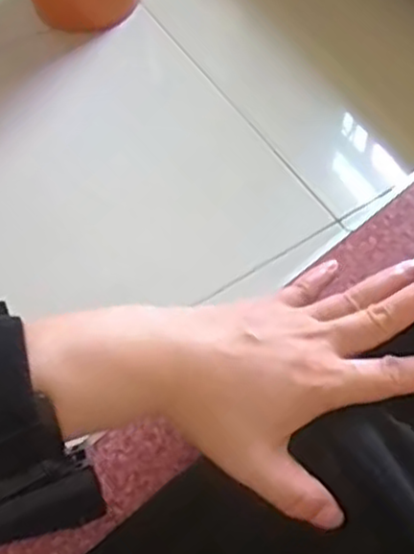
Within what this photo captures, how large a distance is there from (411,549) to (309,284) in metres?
0.14

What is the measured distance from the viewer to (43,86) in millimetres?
1187

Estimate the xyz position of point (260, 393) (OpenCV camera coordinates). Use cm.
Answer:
(2.4, 5.1, 31.8)

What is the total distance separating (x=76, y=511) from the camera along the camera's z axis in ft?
1.08

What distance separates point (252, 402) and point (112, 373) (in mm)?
64

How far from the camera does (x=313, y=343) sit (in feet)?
1.10

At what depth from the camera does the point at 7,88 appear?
1.14 metres

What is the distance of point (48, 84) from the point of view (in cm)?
118.9

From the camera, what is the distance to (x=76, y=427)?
305 millimetres

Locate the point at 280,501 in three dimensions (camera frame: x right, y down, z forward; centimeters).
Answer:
(3.2, 9.8, 31.8)

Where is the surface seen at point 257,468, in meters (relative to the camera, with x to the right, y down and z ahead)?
(0.022, 0.083, 0.318)

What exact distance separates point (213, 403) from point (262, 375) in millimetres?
25

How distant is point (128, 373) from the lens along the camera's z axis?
0.30 meters

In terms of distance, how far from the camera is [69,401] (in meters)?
0.30

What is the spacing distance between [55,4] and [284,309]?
2.866 feet

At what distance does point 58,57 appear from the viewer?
1156mm

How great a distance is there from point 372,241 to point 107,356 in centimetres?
19.2
